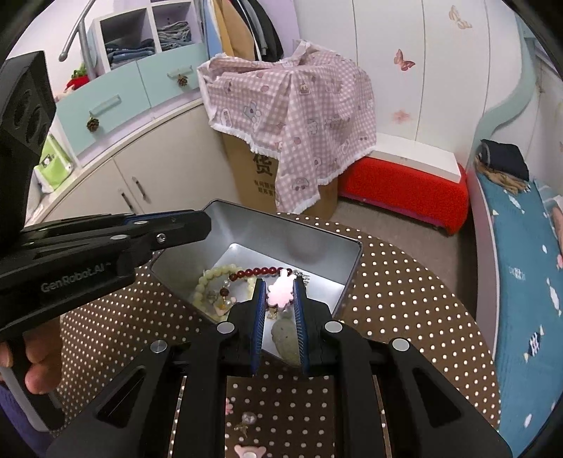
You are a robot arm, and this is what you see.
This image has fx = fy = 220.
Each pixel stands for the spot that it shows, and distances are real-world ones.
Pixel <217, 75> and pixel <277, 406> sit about 1076mm from each other.
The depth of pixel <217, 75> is 749mm.
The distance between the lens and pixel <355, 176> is 1132mm.
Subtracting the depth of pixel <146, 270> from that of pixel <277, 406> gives -115mm.
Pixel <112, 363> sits 159mm from the camera.
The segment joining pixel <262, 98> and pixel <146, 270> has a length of 660mm.
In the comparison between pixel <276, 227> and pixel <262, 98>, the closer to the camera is pixel <276, 227>.
